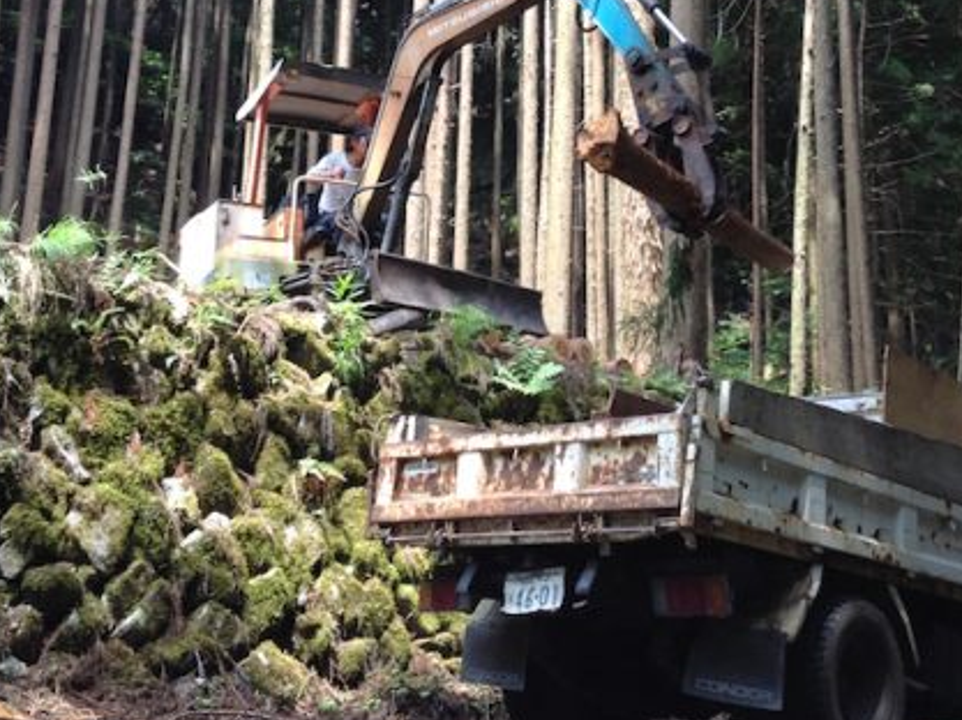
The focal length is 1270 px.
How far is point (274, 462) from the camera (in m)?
8.445
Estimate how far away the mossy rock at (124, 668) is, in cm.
674.2
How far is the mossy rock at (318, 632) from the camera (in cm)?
777.0
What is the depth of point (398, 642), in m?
8.180
